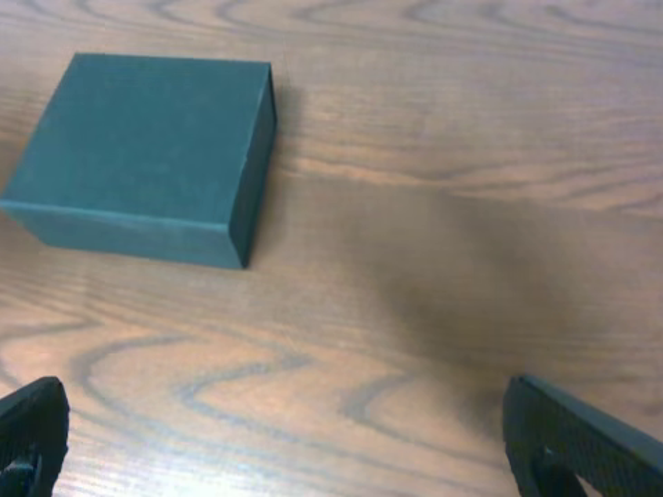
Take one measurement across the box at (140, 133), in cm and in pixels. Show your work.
Actual size ≈ 18.8 cm
Endpoints: (125, 253), (150, 57)
Size in pixels = √((150 − 125)² + (253 − 57)²) = 198 px
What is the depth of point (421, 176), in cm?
44.6
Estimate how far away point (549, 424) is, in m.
0.077
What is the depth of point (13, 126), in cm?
52.1
